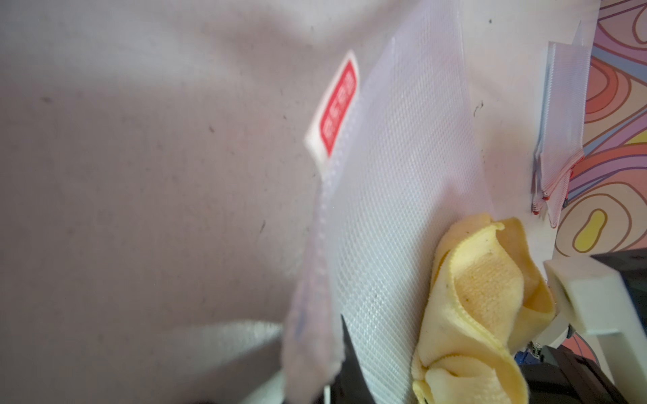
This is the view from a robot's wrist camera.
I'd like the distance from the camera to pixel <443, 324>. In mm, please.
121
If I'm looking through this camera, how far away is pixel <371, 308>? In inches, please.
4.5
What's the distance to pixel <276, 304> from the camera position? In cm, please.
8.4
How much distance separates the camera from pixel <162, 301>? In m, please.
0.061
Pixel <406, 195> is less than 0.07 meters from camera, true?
No.
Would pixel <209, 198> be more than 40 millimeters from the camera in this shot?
Yes.
